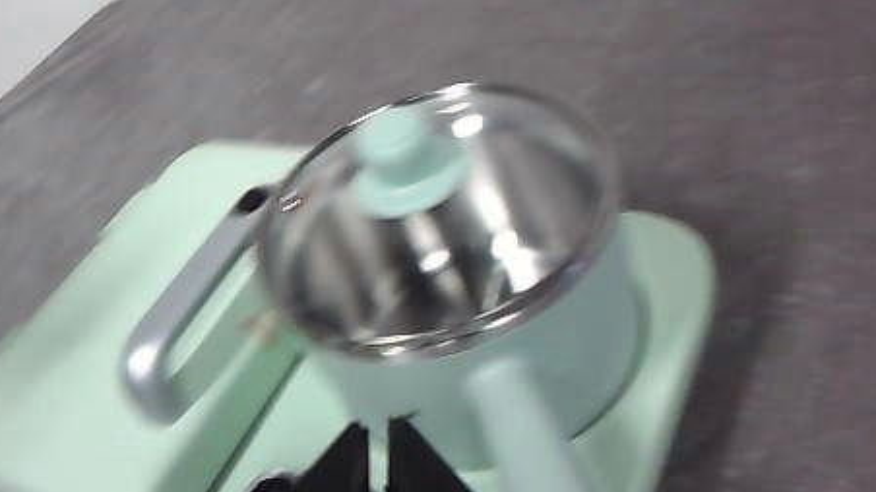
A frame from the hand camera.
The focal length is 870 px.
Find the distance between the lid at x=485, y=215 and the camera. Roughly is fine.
38 cm
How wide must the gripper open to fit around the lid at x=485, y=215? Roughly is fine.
10 cm
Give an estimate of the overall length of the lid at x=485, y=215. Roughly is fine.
15 cm
